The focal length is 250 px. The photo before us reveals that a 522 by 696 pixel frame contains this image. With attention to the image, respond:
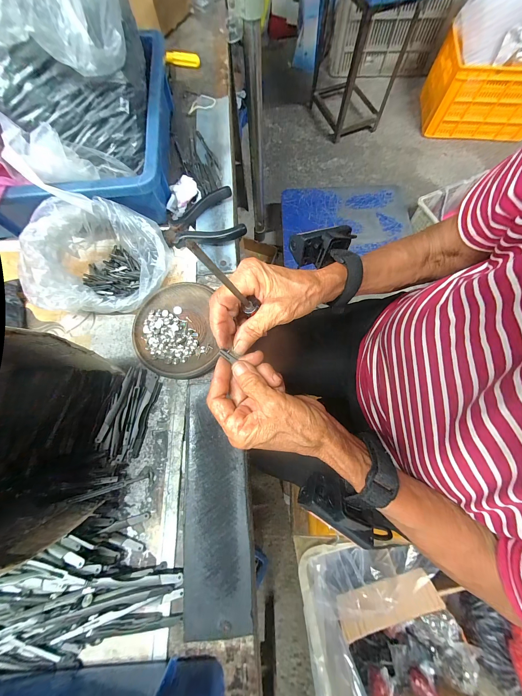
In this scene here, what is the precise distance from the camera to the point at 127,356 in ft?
0.948

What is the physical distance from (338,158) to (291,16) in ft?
3.307

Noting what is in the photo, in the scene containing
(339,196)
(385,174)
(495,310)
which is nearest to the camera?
(495,310)

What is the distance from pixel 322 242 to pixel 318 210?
870 mm

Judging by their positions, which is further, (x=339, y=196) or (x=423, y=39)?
(x=423, y=39)

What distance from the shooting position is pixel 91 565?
0.687 ft

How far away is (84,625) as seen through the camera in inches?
7.88

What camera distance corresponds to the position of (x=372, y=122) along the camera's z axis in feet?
4.099

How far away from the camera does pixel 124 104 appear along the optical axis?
0.951 ft

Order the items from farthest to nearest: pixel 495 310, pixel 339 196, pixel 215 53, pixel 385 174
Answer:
pixel 385 174 > pixel 339 196 > pixel 215 53 > pixel 495 310

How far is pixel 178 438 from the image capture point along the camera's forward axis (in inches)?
10.21

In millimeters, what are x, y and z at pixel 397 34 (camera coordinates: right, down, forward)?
(684, -1572, 1229)

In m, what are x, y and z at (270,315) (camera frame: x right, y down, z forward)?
(0.008, -0.028, 0.211)

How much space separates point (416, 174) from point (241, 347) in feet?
4.876

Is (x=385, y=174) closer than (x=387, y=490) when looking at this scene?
No

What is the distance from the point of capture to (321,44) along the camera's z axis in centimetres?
133.7

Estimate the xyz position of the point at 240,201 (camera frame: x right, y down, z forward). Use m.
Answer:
(-0.095, -0.660, 1.107)

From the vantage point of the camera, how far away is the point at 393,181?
3.820ft

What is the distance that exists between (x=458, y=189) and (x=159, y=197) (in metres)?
1.173

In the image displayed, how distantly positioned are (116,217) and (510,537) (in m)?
0.470

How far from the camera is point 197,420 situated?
0.255 m

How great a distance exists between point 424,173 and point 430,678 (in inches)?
69.09

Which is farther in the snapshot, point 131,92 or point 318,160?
point 318,160
